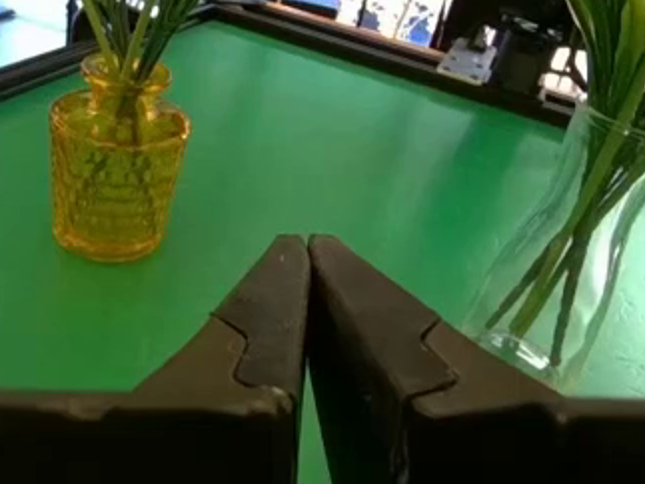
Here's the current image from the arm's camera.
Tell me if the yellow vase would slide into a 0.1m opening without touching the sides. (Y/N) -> Y.
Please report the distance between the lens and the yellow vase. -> 0.315m.
